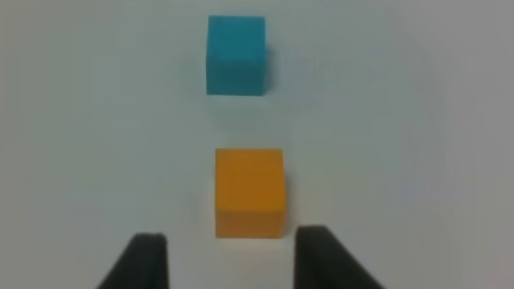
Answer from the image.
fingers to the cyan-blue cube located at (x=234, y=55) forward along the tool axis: 28.9 cm.
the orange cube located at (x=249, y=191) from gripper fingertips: 23.2 cm.
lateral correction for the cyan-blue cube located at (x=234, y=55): Right.
